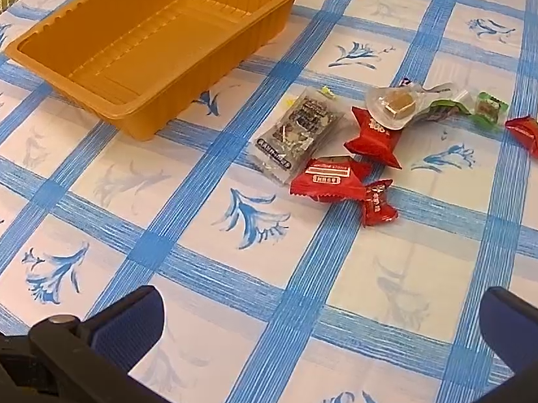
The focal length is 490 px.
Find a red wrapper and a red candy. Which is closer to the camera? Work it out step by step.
Red wrapper: at (524, 129), depth ≈ 39.6 cm
Red candy: at (328, 179), depth ≈ 33.4 cm
Depths: 33.4 < 39.6
Closer to the camera: red candy
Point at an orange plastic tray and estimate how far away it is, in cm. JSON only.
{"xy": [137, 47], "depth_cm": 50.1}
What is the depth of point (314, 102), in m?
0.398
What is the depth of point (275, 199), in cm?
36.9
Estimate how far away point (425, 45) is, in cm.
49.7
